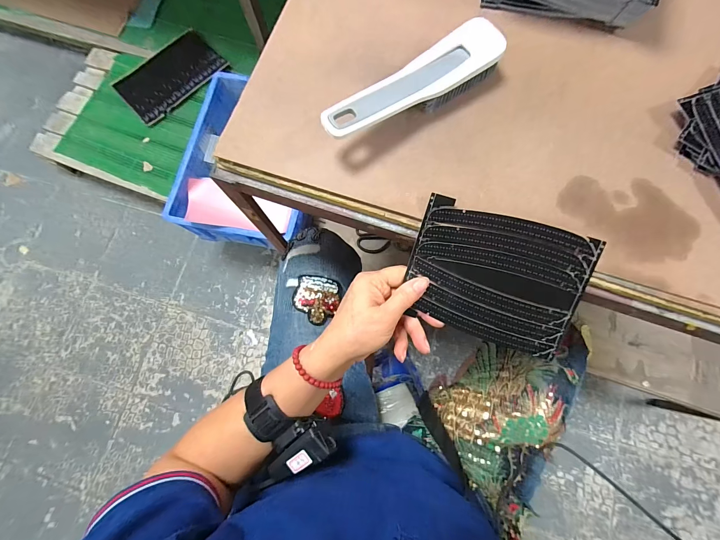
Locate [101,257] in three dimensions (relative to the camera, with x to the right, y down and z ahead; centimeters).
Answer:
(-92.9, -4.4, 112.1)

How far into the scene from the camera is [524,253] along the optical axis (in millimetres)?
289

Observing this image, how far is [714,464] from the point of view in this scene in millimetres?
878

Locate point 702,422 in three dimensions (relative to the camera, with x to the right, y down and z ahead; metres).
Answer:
(0.995, 0.444, 0.906)

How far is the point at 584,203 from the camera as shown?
0.297m

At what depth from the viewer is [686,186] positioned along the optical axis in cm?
30.0

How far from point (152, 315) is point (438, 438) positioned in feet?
3.454

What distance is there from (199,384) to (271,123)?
3.174ft

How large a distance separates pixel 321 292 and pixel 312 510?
29.1 cm

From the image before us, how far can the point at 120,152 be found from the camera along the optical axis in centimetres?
102.5

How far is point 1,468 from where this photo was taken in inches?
40.09

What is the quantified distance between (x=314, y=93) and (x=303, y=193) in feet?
0.343

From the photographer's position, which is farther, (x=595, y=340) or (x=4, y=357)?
(x=4, y=357)

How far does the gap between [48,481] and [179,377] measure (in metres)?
0.512

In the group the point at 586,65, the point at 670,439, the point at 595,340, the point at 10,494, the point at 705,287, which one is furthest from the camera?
the point at 10,494

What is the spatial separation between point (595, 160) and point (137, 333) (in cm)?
129.1

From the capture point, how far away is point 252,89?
32.2 cm

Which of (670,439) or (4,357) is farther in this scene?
(4,357)

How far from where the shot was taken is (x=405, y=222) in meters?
0.301

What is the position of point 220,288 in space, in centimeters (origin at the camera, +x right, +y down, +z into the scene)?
(-48.0, 6.3, 107.4)

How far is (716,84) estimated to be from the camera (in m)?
0.311

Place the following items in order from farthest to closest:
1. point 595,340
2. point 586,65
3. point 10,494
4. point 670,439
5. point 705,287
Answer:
1. point 10,494
2. point 670,439
3. point 595,340
4. point 586,65
5. point 705,287

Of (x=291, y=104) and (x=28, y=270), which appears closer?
(x=291, y=104)
